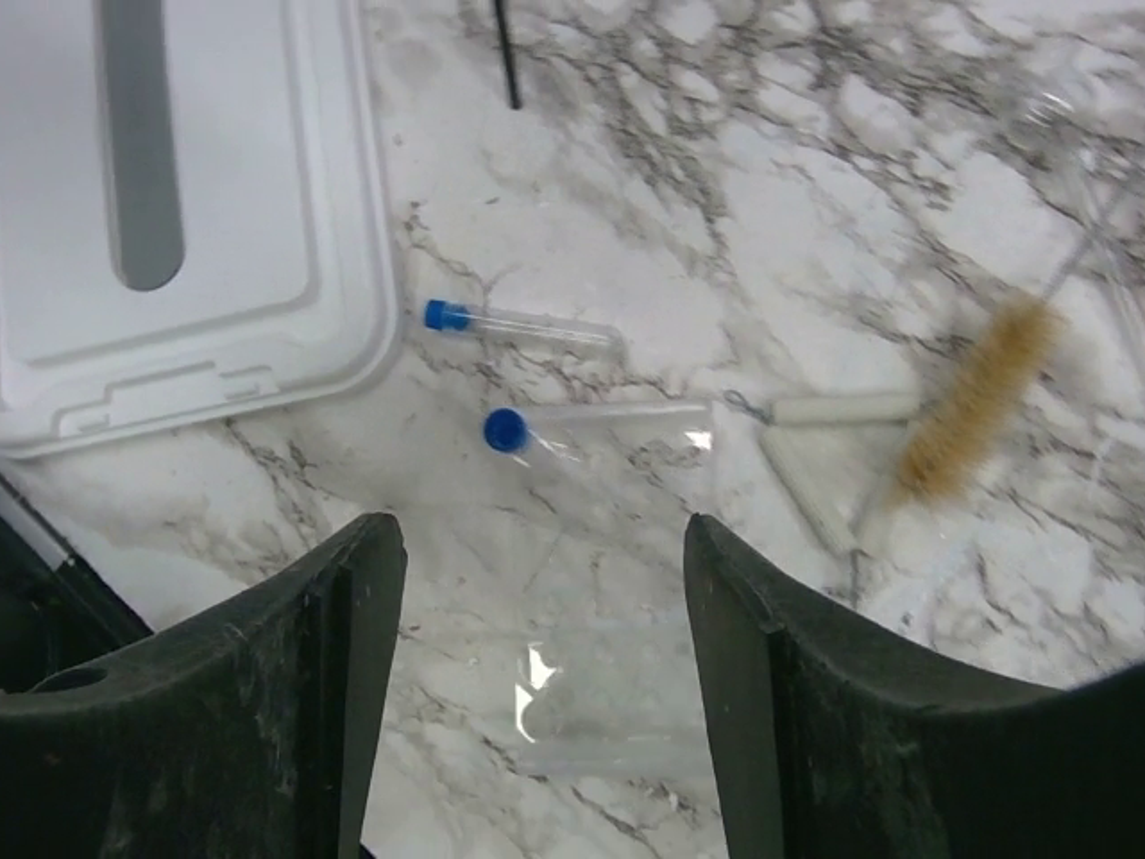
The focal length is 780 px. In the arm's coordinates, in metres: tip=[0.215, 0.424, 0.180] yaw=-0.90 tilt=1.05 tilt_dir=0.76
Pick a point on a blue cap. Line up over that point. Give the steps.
Blue cap: at (449, 317)
Where the gripper would land: (624, 548)
Offset right in the image: about -0.069 m
Offset up in the image: about 0.096 m
Image right, in the arm's axes = (cos(yaw), sin(yaw)) = (cos(-0.90), sin(-0.90)) = (0.622, -0.783)
Image up, in the arm's axes = (-sin(yaw), cos(yaw)) = (0.783, 0.622)
Move = offset right * image right + offset up * image up = -0.069 * (0.622, -0.783) + 0.096 * (0.783, 0.622) = (0.032, 0.114) m
New position = tip + move = (0.215, 0.424) + (0.032, 0.114) = (0.247, 0.538) m
Distance to move = sqrt(0.032^2 + 0.114^2) = 0.118 m
Lined up already (within 0.02 m)? 0.118 >= 0.02, so no
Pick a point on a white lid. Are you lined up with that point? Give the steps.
White lid: at (165, 156)
Where the gripper would land: (624, 548)
Offset right in the image: about -0.205 m
Offset up in the image: about 0.179 m
Image right, in the arm's axes = (cos(yaw), sin(yaw)) = (cos(-0.90), sin(-0.90)) = (0.622, -0.783)
Image up, in the arm's axes = (-sin(yaw), cos(yaw)) = (0.783, 0.622)
Move = offset right * image right + offset up * image up = -0.205 * (0.622, -0.783) + 0.179 * (0.783, 0.622) = (0.013, 0.272) m
New position = tip + move = (0.215, 0.424) + (0.013, 0.272) = (0.228, 0.696) m
Distance to move = sqrt(0.013^2 + 0.272^2) = 0.272 m
Lined up (within 0.02 m)? 0.272 >= 0.02, so no
